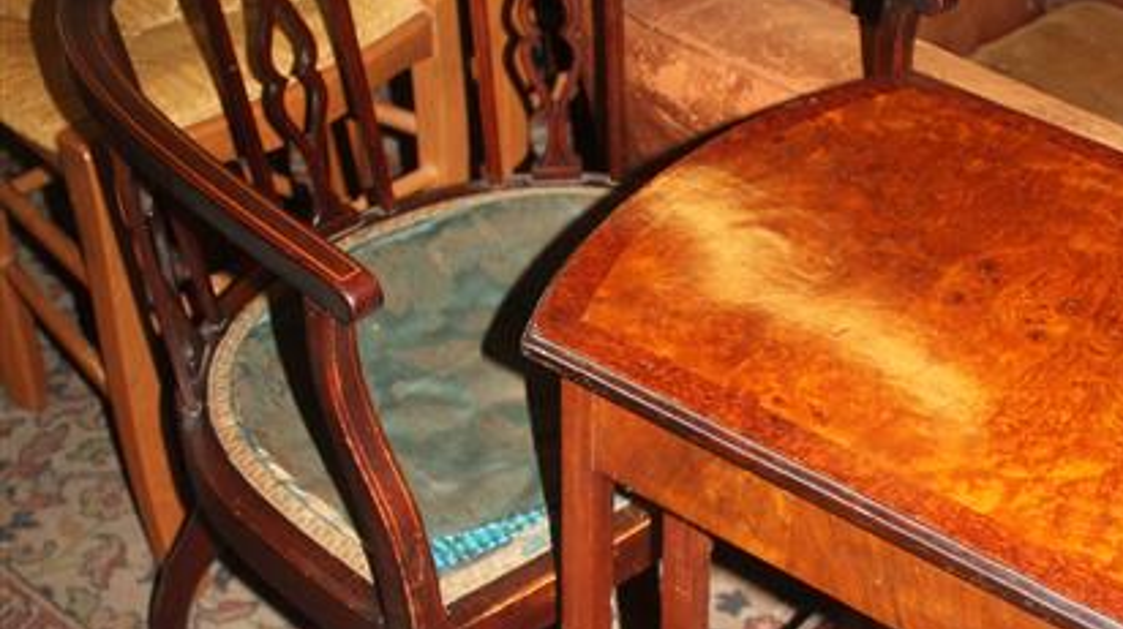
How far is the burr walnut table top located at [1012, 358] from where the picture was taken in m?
About 1.45 metres from the camera.
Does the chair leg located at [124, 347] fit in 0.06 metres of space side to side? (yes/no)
yes
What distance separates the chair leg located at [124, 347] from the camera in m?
It's roughly 1.96 metres from the lens.
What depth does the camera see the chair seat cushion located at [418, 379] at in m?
It's about 1.75 metres away.
